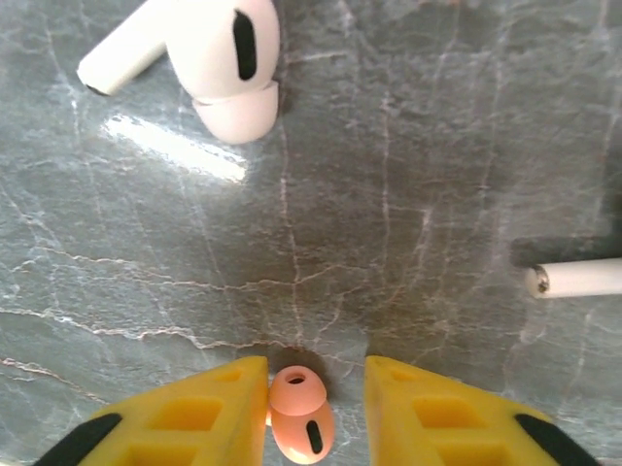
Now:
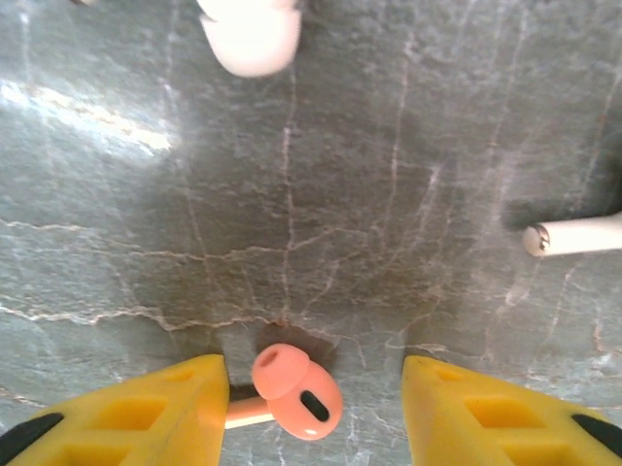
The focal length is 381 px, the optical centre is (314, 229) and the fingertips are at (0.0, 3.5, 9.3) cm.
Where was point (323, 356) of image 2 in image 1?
[337, 380]
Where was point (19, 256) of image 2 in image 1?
[82, 282]
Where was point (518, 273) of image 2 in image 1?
[530, 311]
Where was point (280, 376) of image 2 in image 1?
[294, 396]
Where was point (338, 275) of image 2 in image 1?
[344, 307]
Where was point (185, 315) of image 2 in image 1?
[212, 335]
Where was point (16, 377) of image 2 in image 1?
[86, 378]
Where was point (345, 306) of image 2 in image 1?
[354, 335]
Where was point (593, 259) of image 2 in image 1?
[616, 301]
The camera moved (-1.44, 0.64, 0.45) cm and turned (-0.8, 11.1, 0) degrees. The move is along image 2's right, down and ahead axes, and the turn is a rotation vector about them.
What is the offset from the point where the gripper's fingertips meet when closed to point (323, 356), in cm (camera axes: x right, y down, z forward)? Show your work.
Same point in image 1: (337, 380)
Lens distortion: small
Without the rotation = (337, 380) rotated by (0.8, -11.1, 0) degrees = (263, 375)
Parallax in x = 263 - 323 = -60 px
Pixels from centre = 263 - 314 = -51 px
Depth = (focal length * move right - pixels from centre * move ahead) / parallax = (381 * (-1.44) - (-51) * 0.45) / (-60) = (-548.64 - (-22.95)) / (-60) = -525.69 / (-60) = 8.8 cm
Right of the camera = (x - centre x) * depth / focal length = (323 - 314) * 8.8 / 381 = 0.2 cm
Down from the camera = (y - centre y) * depth / focal length = (356 - 229) * 8.8 / 381 = 2.9 cm
Offset = (right, down, depth) - fingertips = (0.2, 2.9, 8.8) - (0.0, 3.5, 9.3) = (0.2, -0.6, -0.5) cm
Is that point where the fingertips would close? yes
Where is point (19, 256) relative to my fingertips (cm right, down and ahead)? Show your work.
Same point in image 1: (82, 282)
Lens distortion: small
Without the rotation = (82, 282) rotated by (0.8, -11.1, 0) degrees = (-34, 284)
Parallax in x = -34 - 19 = -53 px
Pixels from centre = -34 - 314 = -348 px
Depth = (focal length * move right - pixels from centre * move ahead) / parallax = (381 * (-1.44) - (-348) * 0.45) / (-53) = (-548.64 - (-156.6)) / (-53) = -392.04 / (-53) = 7.4 cm
Right of the camera = (x - centre x) * depth / focal length = (19 - 314) * 7.4 / 381 = -5.7 cm
Down from the camera = (y - centre y) * depth / focal length = (256 - 229) * 7.4 / 381 = 0.5 cm
Offset = (right, down, depth) - fingertips = (-5.7, 0.5, 7.4) - (0.0, 3.5, 9.3) = (-5.7, -3.0, -1.9) cm
Is that point where the fingertips would close? no
